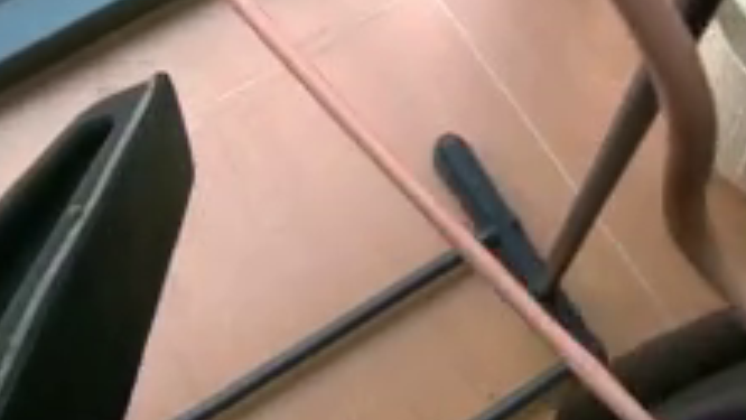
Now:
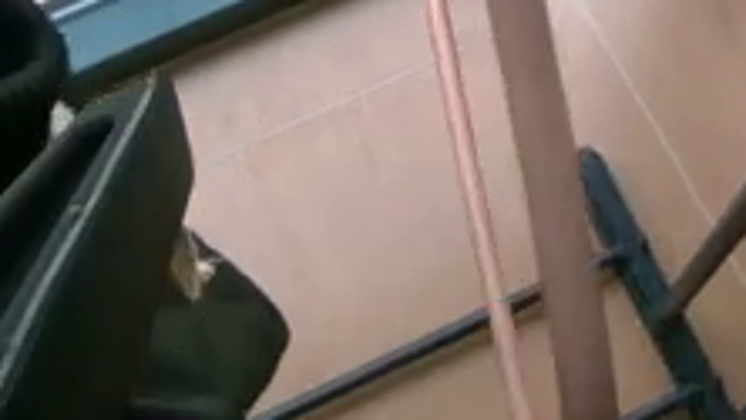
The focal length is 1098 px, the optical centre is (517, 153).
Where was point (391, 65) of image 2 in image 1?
[245, 69]
